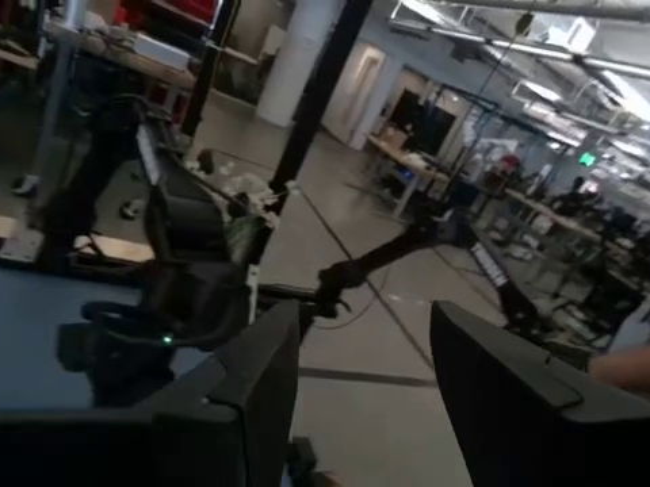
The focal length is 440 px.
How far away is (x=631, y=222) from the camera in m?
5.058

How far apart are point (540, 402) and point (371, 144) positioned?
19.842ft

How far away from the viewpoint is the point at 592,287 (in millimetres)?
5030

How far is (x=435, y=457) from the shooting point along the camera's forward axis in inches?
84.61

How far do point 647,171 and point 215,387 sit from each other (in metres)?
6.476

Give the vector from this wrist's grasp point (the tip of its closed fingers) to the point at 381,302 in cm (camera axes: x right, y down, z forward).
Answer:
(44.3, 45.5, 343.3)

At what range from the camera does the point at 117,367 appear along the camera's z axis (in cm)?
41.3

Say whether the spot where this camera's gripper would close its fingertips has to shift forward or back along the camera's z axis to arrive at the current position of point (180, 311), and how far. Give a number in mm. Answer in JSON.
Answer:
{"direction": "forward", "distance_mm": 307}

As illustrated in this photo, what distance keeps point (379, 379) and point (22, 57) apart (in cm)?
266.4

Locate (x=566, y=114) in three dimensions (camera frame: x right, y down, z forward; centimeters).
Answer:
(301.4, -161.4, 542.3)

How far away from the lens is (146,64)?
216.6 cm

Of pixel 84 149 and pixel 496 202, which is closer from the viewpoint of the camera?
pixel 84 149

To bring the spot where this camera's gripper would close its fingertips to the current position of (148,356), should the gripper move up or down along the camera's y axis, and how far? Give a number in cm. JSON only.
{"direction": "down", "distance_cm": 8.9}

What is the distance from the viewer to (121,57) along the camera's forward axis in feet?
7.322

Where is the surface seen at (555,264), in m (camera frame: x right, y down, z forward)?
(2.861, 0.259, 5.388)

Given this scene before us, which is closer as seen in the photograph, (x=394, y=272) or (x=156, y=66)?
(x=156, y=66)

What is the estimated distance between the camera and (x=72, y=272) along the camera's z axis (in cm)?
84.1

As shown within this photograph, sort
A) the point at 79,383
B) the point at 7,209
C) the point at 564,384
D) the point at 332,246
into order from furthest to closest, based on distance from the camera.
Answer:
the point at 332,246 > the point at 7,209 > the point at 79,383 > the point at 564,384

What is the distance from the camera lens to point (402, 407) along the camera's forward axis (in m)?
2.398

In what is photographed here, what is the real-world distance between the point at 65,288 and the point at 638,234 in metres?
5.858

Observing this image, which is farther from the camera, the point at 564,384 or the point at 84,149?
the point at 84,149

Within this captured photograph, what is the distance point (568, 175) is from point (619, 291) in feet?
5.057

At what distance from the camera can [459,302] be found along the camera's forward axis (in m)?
4.289

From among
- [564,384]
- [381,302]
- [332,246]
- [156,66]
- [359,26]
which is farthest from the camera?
[332,246]

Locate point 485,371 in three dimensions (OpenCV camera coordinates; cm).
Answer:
(2.8, 2.3, 7.7)

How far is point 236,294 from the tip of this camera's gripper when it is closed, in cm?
32.0

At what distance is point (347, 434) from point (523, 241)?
4.405 metres
